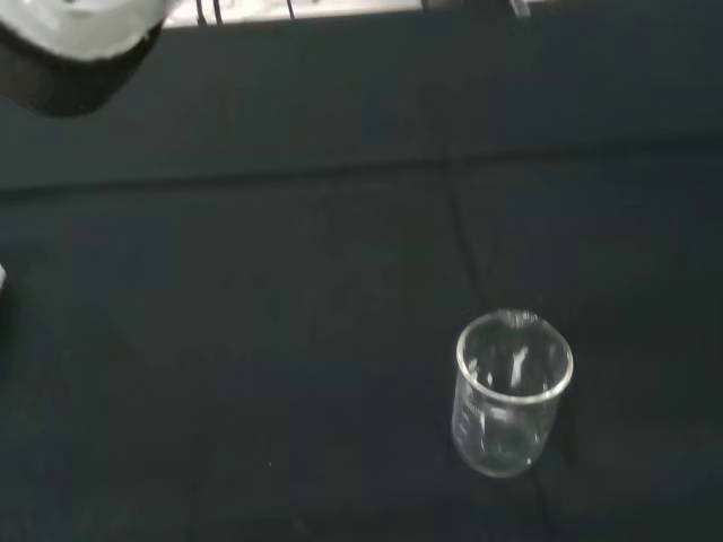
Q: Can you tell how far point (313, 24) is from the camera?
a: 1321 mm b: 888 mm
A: b
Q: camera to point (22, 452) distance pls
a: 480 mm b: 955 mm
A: a
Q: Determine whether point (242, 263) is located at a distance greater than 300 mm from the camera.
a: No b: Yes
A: b
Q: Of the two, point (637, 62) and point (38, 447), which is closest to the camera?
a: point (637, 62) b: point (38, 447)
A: b
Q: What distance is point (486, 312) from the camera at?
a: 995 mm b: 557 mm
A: b
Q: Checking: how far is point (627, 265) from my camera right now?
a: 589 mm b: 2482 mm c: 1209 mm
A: a
